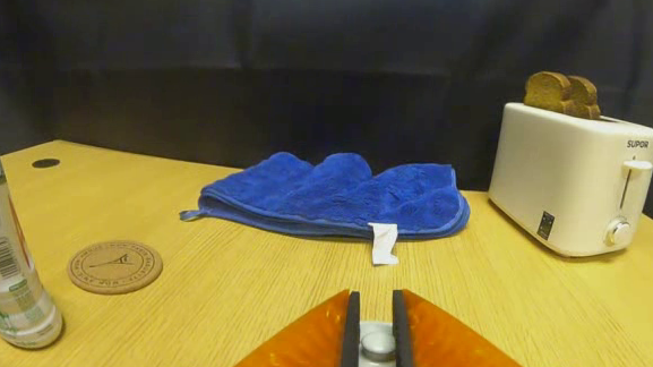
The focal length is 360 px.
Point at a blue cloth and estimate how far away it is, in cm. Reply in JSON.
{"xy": [288, 196], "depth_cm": 36.8}
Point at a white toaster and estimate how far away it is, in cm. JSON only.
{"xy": [574, 162], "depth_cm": 30.6}
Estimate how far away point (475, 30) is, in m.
0.516
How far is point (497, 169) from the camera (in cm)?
46.8
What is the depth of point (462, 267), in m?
0.294
